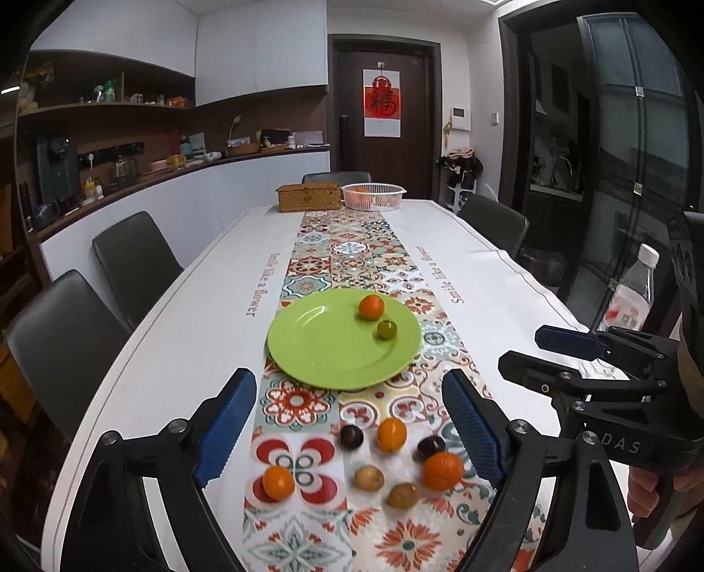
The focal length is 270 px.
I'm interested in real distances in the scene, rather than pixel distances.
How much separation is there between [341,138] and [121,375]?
2.38 meters

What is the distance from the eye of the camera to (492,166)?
1716mm

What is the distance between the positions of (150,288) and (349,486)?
3.440 ft

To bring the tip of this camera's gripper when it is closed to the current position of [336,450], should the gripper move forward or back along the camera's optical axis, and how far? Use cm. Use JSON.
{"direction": "forward", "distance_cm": 11.9}

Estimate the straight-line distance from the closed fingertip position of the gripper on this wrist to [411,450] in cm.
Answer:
18.1

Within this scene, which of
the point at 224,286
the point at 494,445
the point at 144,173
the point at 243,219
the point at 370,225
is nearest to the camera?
the point at 494,445

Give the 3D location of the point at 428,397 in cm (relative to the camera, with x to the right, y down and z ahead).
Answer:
(9.7, 11.9, 30.4)

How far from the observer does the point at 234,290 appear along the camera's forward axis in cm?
53.1

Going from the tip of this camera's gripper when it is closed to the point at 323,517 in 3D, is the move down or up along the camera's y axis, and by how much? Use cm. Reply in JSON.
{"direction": "down", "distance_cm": 16.4}

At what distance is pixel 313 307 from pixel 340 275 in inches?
5.76

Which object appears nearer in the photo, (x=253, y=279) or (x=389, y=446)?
(x=389, y=446)

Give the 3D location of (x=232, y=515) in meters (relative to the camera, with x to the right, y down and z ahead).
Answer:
(-0.111, 0.207, 0.179)

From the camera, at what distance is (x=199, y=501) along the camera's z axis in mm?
45

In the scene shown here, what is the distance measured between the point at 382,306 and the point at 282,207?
0.80 m

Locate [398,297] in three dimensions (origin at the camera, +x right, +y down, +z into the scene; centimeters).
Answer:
(9.2, -0.2, 49.4)

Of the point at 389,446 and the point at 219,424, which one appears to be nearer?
the point at 219,424

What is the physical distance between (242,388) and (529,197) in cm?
232.3

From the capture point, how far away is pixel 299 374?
1.048 feet

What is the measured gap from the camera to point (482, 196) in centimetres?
85.1

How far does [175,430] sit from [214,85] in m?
2.25

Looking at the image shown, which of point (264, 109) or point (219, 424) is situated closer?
point (219, 424)

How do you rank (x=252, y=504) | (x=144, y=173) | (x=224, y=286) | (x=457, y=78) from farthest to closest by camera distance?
(x=457, y=78) → (x=144, y=173) → (x=224, y=286) → (x=252, y=504)

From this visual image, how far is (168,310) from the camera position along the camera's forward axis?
0.47 meters

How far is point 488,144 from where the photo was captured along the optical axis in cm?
169.1

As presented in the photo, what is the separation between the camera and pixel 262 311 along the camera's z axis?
18.33 inches

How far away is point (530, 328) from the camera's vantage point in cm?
40.0

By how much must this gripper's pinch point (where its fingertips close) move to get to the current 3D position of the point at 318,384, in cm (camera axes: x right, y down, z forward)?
(-3.5, 6.4, 17.2)
